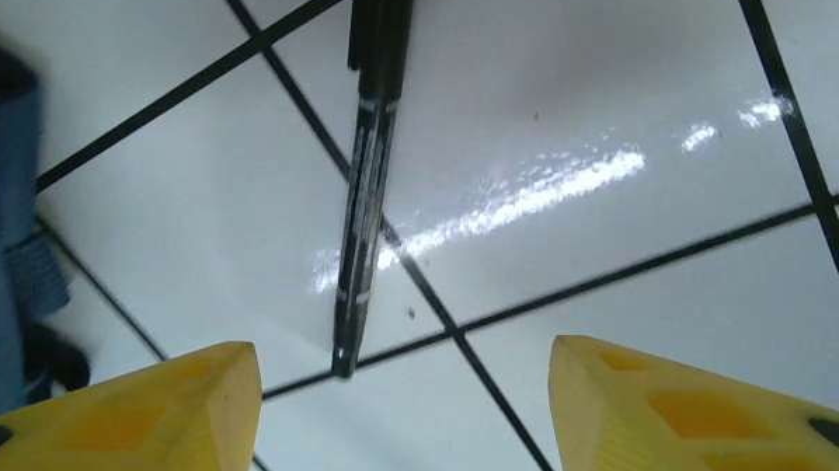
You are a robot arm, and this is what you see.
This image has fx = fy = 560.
how far ahead of the gripper tips is the black pen at (369,118) along its axis
A rough figure will do.
=> 6 centimetres.
The black pen at (369,118) relative to the end effector axis, up/down, as seen from the wrist camera? A rough figure will do.
=> 2 centimetres up.
